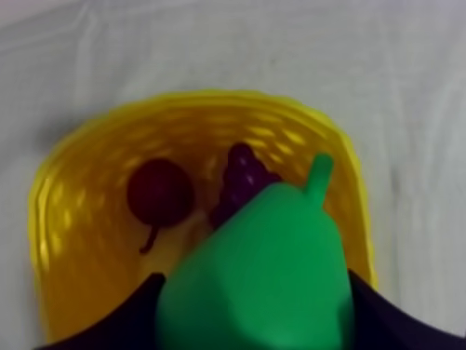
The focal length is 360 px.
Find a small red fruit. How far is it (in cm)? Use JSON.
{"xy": [160, 191], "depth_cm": 26.6}
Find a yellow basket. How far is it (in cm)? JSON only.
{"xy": [50, 233], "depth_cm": 21.0}
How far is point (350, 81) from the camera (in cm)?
31.2
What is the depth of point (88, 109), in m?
0.322
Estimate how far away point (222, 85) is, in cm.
31.6
